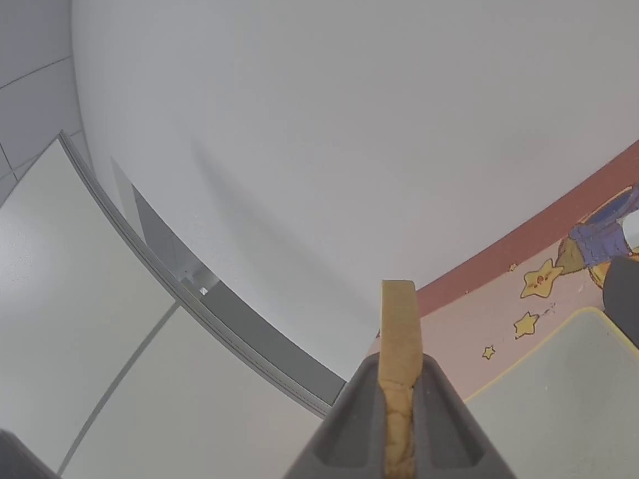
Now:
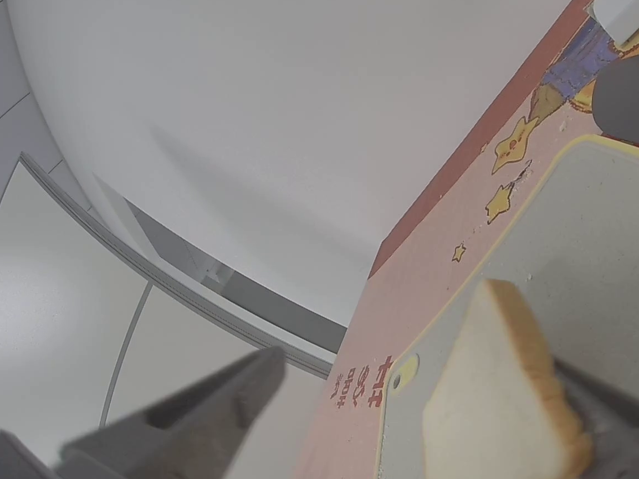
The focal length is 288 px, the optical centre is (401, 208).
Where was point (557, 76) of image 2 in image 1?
[583, 239]
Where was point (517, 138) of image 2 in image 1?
[544, 276]
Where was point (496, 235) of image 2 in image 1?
[522, 350]
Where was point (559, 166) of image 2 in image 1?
[574, 321]
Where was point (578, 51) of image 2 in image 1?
[602, 227]
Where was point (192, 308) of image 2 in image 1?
[215, 335]
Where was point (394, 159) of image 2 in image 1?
[428, 244]
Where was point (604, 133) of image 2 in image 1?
[605, 312]
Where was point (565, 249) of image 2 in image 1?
[570, 378]
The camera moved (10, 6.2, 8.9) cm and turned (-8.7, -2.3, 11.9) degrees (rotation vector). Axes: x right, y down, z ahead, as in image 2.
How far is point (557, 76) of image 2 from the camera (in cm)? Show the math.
Same point in image 1: (583, 239)
Lens distortion: too large to triangulate
Depth by eye ≈ 23.1 cm
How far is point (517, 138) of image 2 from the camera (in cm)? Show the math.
Same point in image 1: (544, 276)
Lens distortion: too large to triangulate
Depth by eye ≈ 25.8 cm
